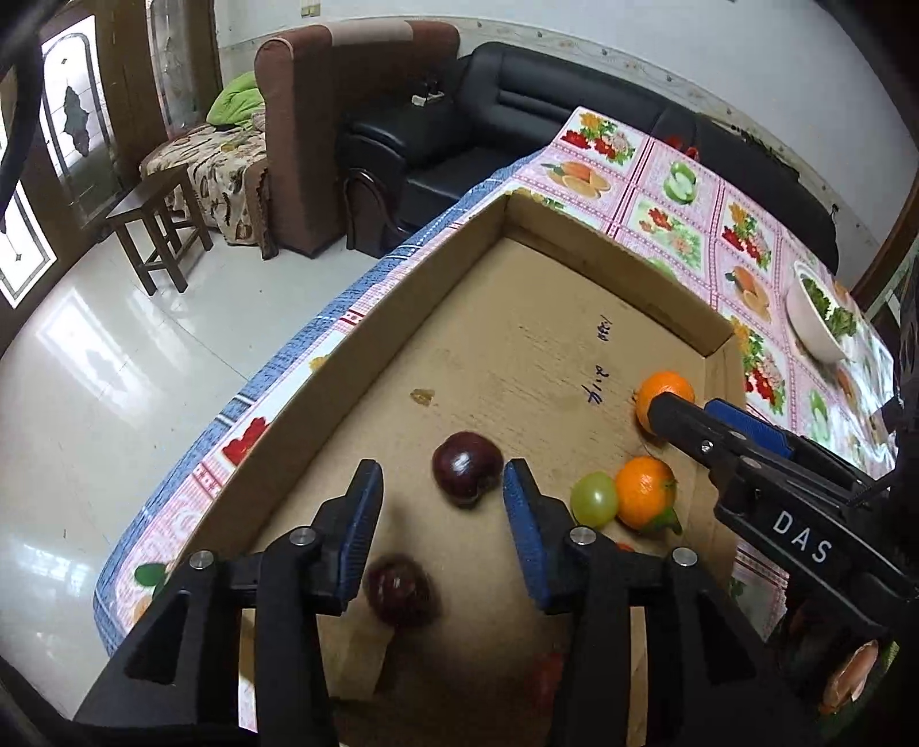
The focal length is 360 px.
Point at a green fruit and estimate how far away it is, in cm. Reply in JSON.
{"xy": [595, 499], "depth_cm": 13.6}
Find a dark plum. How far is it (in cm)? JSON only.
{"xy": [466, 469], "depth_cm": 13.6}
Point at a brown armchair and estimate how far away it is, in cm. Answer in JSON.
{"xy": [311, 115], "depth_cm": 85.9}
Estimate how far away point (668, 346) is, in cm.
22.0
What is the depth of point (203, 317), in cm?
118.5
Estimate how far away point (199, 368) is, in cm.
106.5
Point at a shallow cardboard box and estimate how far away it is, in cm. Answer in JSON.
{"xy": [517, 322], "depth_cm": 21.0}
